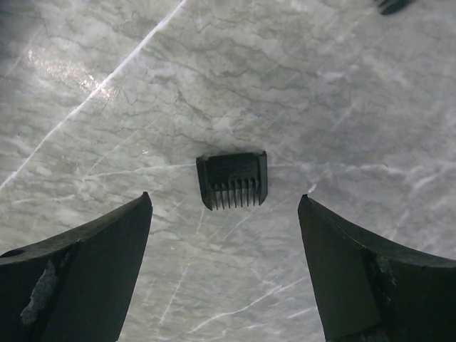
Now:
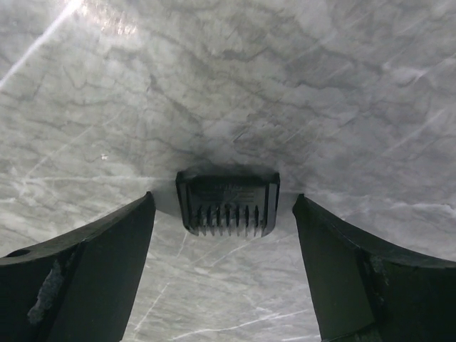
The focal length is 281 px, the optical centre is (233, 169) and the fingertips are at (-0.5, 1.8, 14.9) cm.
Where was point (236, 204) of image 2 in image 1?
[239, 178]
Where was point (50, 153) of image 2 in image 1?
[106, 153]
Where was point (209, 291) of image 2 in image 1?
[222, 267]
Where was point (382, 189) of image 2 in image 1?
[337, 157]
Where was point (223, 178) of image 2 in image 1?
[228, 156]
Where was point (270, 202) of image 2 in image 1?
[262, 173]
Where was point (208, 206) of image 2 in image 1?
[219, 184]
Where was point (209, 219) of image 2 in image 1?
[220, 195]
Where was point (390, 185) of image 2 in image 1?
[341, 153]
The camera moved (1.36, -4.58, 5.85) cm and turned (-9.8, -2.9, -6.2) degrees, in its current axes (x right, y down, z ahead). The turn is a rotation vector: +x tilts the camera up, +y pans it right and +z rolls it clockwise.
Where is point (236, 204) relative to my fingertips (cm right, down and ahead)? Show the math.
Match in image 1: (239, 178)
Lens distortion: small
Corrected for the turn = (239, 178) rotated by (9.8, 2.9, 6.2) degrees = (255, 131)
Shift in y = 131 − 204 = -73 px
Pixels from centre = 131 − 169 = -38 px
Depth = (focal length × move down − pixels from centre × move ahead) / shift = (281 × (-4.58) − (-38) × 5.85) / (-73) = (-1286.98 − (-222.3)) / (-73) = -1064.68 / (-73) = 14.6 cm
Right of the camera = (x − centre x) × depth / focal length = (236 − 233) × 14.6 / 281 = 0.2 cm
Down from the camera = (y − centre y) × depth / focal length = (204 − 169) × 14.6 / 281 = 1.8 cm
From the fingertips = (right, down, depth) − fingertips = (0.2, 1.8, 14.6) − (-0.5, 1.8, 14.9) = (0.7, 0.0, -0.3) cm
Would closing now pinch that exact spot? yes
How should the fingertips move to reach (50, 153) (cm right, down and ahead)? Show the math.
Match in image 1: (106, 153)
Lens distortion: small
Corrected for the turn = (106, 153) rotated by (9.8, 2.9, 6.2) degrees = (124, 92)
Shift in x = 124 − 50 = 74 px
Pixels from centre = 124 − 233 = -109 px
Depth = (focal length × move right − pixels from centre × move ahead) / shift = (281 × 1.36 − (-109) × 5.85) / 74 = (382.16 − (-637.65)) / 74 = 1019.81 / 74 = 13.8 cm
Right of the camera = (x − centre x) × depth / focal length = (50 − 233) × 13.8 / 281 = -9.0 cm
Down from the camera = (y − centre y) × depth / focal length = (153 − 169) × 13.8 / 281 = -0.8 cm
From the fingertips = (right, down, depth) − fingertips = (-9.0, -0.8, 13.8) − (-0.5, 1.8, 14.9) = (-8.5, -2.6, -1.1) cm
Would closing now pinch that exact spot? no
